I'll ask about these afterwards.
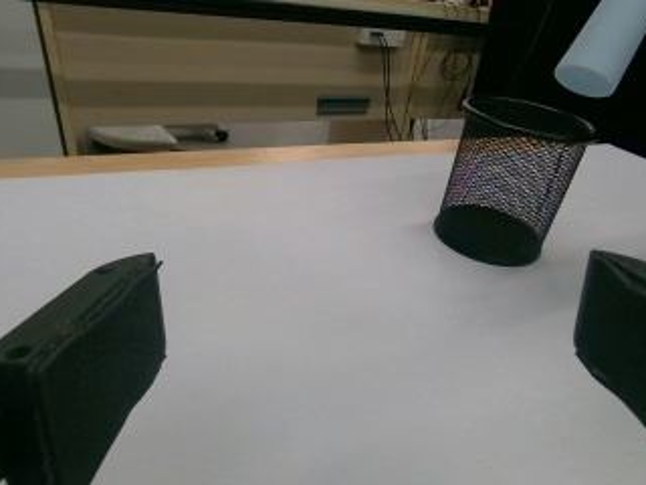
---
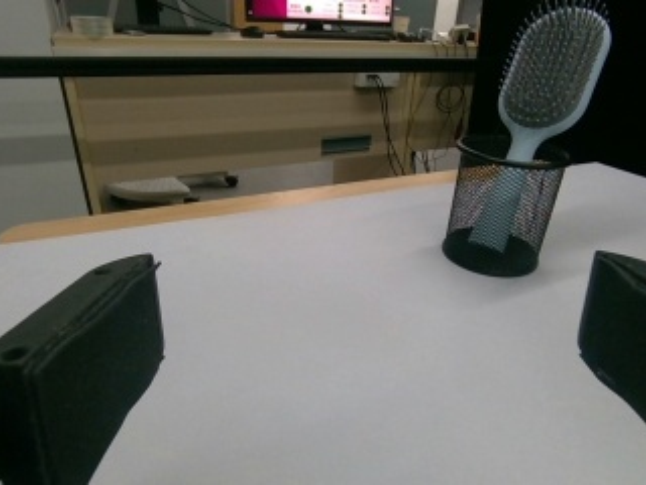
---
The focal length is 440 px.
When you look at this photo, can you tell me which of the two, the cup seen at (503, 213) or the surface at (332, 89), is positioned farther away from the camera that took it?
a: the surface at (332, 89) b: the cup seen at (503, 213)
a

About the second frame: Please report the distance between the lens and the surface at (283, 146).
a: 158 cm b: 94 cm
a

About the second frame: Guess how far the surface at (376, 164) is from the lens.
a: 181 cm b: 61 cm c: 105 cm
a

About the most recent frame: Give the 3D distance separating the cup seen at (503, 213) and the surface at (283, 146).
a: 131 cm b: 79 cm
a

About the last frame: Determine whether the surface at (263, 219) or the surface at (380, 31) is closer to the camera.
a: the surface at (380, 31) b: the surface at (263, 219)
b

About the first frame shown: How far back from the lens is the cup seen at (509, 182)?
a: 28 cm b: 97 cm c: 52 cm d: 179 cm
a

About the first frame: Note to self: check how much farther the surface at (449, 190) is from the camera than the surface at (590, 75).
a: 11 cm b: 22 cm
a

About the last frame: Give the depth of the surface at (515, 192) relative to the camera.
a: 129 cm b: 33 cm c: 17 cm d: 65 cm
b

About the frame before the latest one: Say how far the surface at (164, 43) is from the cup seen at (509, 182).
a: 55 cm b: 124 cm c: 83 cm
b

